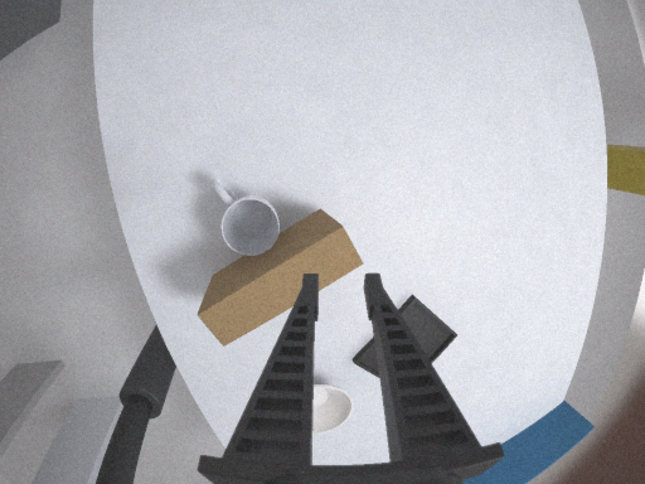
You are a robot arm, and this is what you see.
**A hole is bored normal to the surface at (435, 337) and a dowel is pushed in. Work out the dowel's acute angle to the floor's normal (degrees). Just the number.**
0

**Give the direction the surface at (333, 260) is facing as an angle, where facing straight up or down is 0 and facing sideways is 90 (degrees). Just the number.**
0

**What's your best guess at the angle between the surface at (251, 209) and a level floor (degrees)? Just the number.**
0

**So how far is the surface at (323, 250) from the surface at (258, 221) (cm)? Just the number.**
14.2

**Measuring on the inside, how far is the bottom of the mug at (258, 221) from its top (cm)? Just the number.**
6.9

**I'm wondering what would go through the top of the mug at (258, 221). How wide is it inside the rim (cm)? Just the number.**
6.7

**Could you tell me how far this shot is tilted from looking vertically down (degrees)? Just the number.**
18

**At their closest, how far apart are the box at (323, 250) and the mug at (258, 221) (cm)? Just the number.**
0.6

